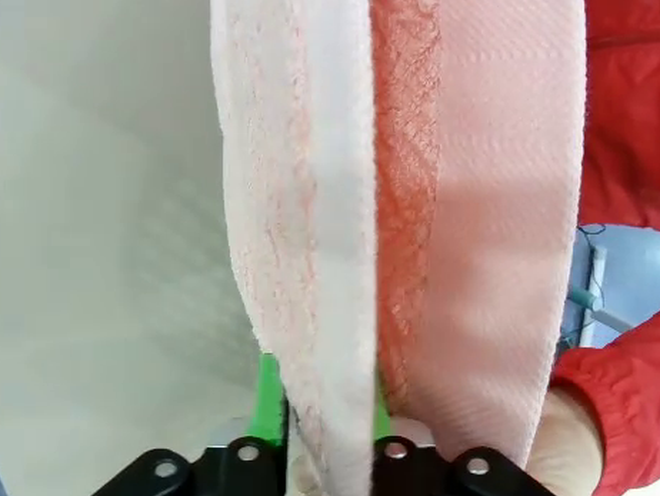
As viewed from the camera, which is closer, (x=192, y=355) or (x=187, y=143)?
(x=187, y=143)

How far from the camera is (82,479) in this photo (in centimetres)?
50.8

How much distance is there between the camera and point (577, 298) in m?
1.849

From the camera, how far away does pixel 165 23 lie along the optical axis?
431mm

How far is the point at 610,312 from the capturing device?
1.992 m

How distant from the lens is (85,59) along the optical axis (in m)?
0.415

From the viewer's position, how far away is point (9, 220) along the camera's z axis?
1.395 feet

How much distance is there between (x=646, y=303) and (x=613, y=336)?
1.199ft

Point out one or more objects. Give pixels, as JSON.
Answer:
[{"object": "towel", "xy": [313, 260]}]

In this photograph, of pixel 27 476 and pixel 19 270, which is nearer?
pixel 19 270

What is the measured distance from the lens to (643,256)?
1996 mm

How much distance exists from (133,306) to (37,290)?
3.89 inches

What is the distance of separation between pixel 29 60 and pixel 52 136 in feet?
0.251

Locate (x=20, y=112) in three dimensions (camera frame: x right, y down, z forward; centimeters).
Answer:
(-28.3, -12.7, 40.7)

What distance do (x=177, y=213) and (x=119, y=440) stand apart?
0.263 m

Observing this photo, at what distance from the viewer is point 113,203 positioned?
0.456 meters

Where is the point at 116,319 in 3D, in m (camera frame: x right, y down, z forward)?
(-0.211, 0.071, 0.481)
